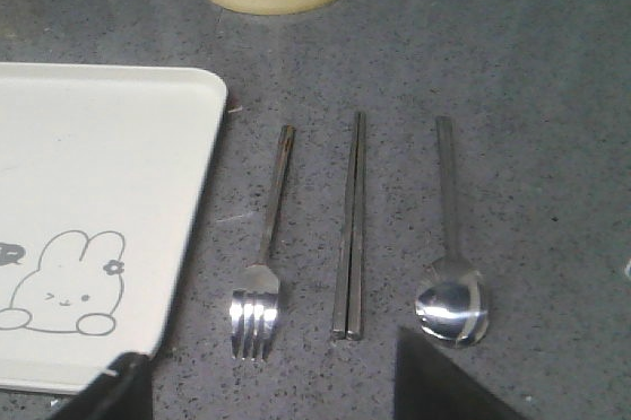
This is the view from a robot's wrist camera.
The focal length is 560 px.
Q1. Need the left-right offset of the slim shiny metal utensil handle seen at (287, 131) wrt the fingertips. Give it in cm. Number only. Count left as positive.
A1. -1

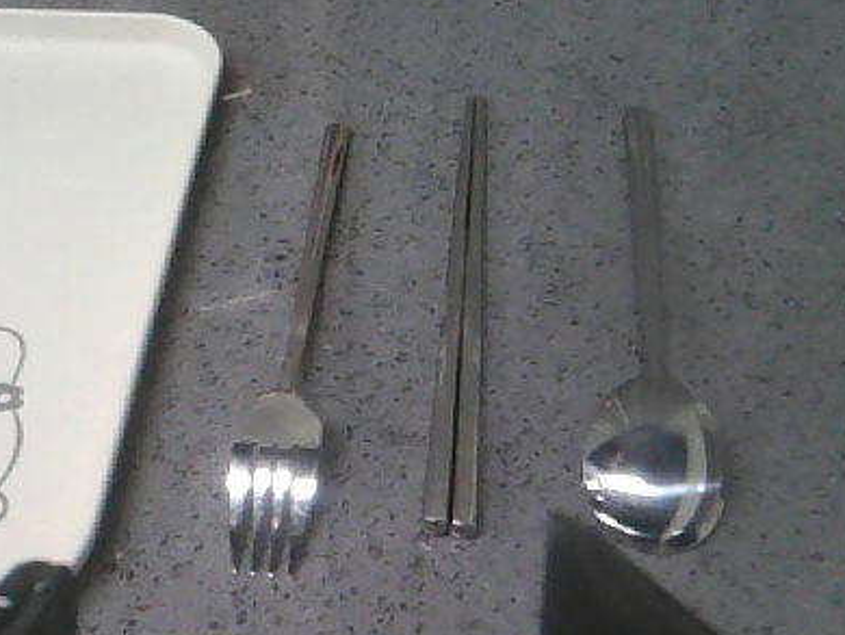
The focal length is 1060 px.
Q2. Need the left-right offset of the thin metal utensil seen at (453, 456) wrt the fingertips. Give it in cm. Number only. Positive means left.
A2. -4

